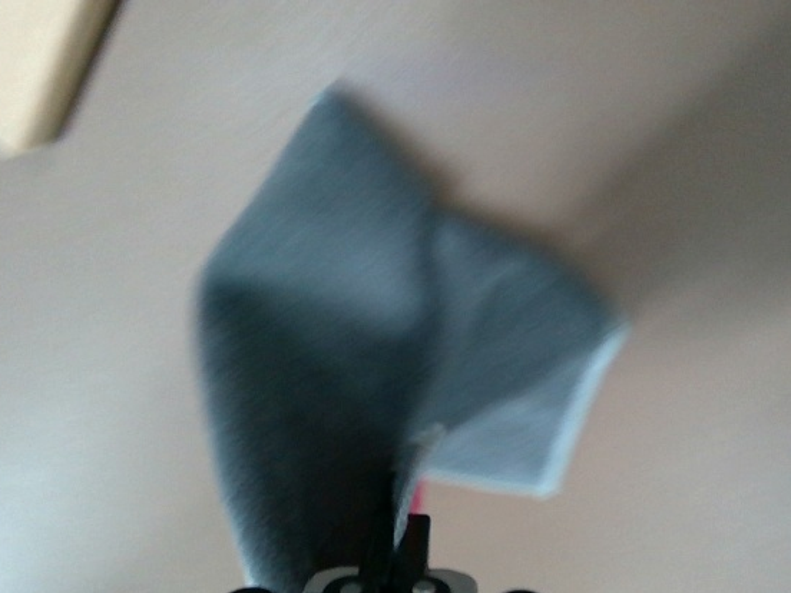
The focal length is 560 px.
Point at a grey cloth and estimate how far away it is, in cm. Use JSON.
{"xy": [374, 325], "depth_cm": 19.6}
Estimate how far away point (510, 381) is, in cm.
21.7
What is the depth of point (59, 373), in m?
0.282
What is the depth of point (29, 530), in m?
0.368
